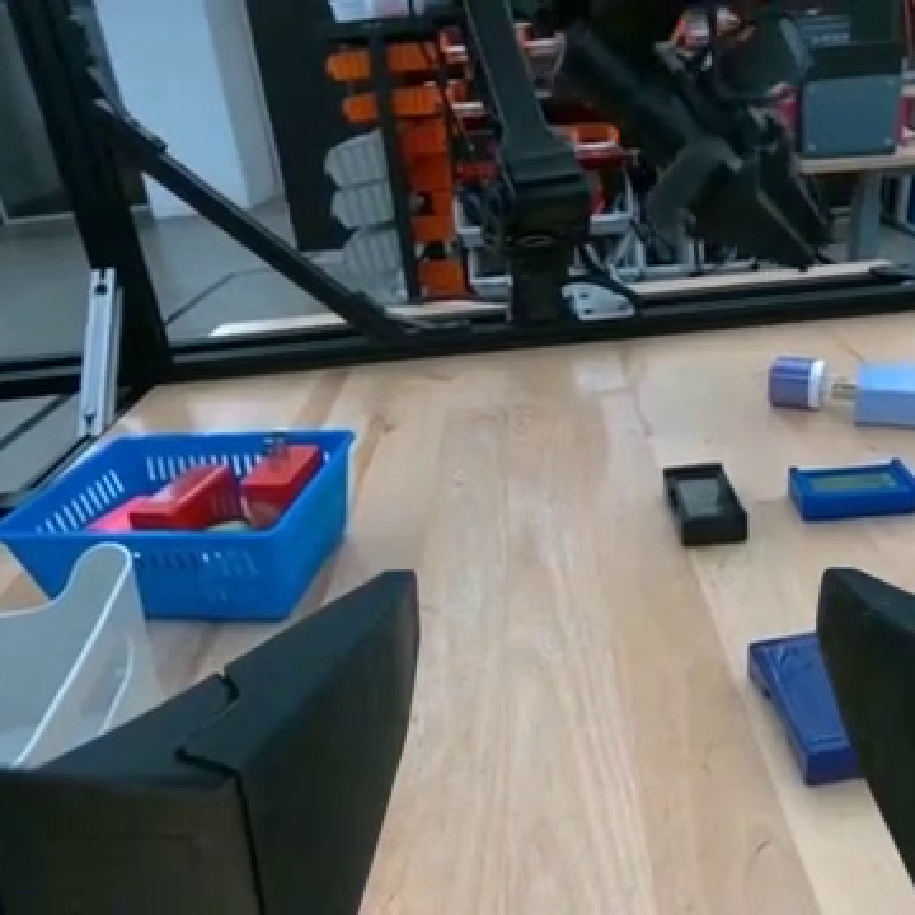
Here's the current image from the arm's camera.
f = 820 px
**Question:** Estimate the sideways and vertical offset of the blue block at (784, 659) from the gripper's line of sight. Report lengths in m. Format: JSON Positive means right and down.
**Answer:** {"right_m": 0.083, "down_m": 0.127}

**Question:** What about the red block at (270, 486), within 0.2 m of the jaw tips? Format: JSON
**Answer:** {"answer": false}

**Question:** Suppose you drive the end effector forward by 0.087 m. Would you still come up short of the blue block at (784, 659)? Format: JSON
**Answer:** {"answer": true}

